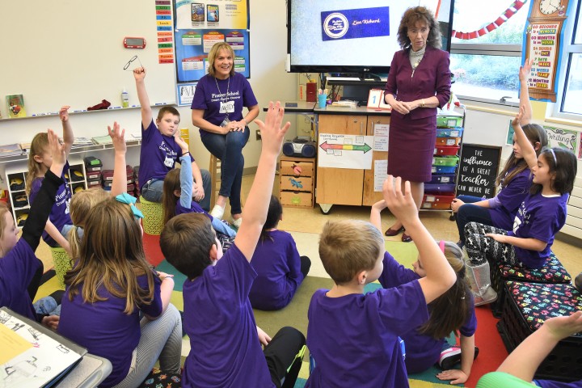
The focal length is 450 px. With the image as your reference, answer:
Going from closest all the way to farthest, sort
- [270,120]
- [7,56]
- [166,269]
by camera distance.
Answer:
[270,120] → [166,269] → [7,56]

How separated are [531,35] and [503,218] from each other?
177 centimetres

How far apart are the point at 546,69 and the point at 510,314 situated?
2.29 meters

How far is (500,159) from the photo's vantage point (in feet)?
12.6

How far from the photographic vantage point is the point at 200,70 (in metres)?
4.48

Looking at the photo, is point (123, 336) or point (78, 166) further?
point (78, 166)

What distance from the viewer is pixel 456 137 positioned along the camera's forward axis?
12.0 feet

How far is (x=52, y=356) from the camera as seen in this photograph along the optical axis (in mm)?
1076

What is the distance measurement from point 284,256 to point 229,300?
1.10 m

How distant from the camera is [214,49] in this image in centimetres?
338

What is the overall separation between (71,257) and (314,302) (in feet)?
5.46

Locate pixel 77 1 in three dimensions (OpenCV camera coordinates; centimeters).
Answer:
(-179, -161, 376)

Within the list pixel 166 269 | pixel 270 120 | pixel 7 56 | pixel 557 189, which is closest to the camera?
pixel 270 120

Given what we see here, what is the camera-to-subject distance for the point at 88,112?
4000 millimetres

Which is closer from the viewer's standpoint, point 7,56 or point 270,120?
point 270,120

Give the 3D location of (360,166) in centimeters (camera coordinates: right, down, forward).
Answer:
(59, -23, 384)

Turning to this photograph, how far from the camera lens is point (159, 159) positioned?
3246 millimetres

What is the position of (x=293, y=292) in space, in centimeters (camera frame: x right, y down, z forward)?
(1, 57, 259)

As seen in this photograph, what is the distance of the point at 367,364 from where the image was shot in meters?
1.27

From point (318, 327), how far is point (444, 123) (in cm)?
277

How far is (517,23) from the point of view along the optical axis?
3873mm

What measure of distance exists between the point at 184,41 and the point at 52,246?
251 cm
